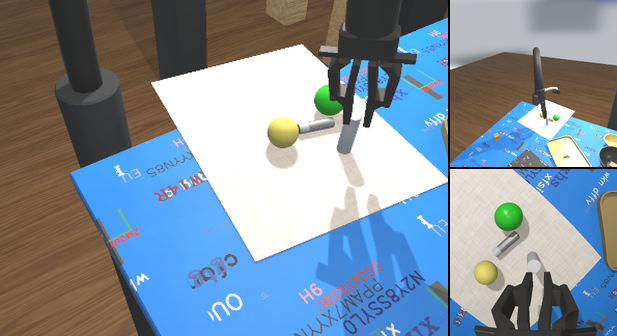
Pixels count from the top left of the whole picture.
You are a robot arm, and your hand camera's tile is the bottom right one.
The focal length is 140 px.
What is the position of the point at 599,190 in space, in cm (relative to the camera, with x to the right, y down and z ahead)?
(11.9, -11.5, 21.7)

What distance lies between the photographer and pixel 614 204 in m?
0.219

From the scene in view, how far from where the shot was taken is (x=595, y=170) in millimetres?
209

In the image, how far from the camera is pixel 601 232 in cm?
22.8

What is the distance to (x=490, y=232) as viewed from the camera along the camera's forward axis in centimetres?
22.3

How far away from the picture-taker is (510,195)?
0.213 m

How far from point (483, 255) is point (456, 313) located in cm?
15.3

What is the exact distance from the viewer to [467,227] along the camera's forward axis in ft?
0.719

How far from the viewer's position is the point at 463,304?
24.7cm

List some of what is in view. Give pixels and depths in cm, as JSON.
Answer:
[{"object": "ball", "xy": [485, 272], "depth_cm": 19.6}, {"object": "cylinder", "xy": [533, 262], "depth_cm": 17.6}, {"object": "battery", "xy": [505, 244], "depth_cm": 21.3}]

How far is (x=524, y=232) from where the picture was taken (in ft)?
0.739

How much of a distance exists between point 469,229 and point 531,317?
204mm

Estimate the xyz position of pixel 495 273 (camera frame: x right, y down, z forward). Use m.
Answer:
(-0.060, 0.032, 0.207)
